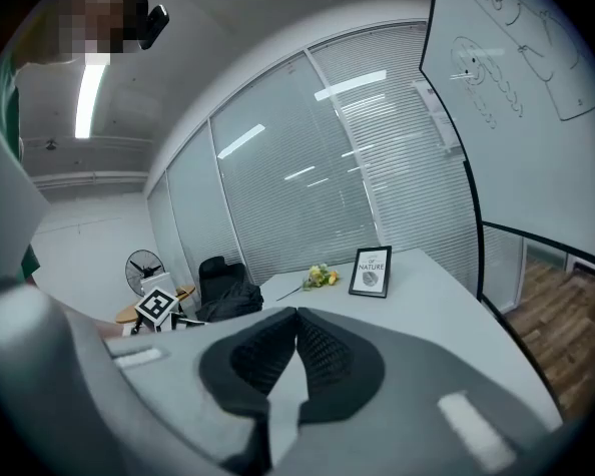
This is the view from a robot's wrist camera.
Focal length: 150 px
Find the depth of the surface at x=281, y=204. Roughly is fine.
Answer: 106 centimetres.
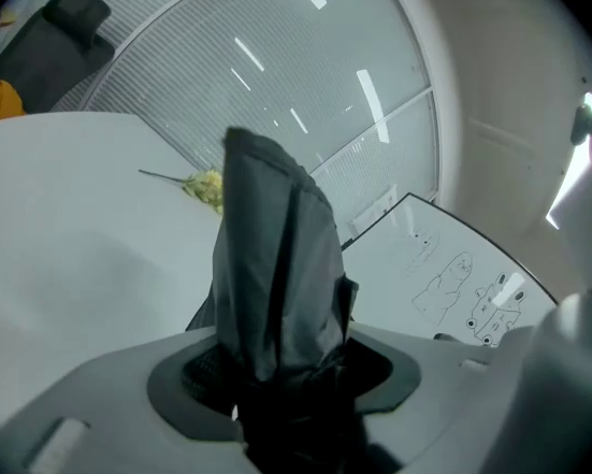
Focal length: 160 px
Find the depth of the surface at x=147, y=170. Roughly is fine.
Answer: 32 centimetres.
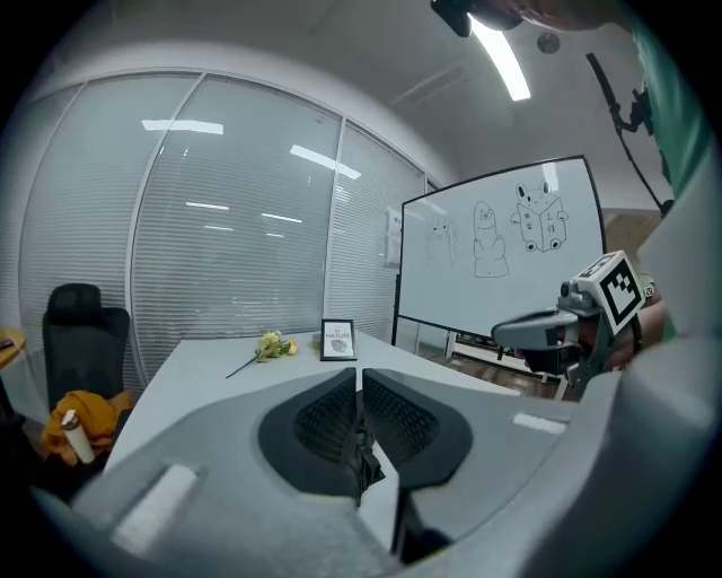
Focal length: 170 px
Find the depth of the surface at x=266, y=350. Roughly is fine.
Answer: 61 centimetres.
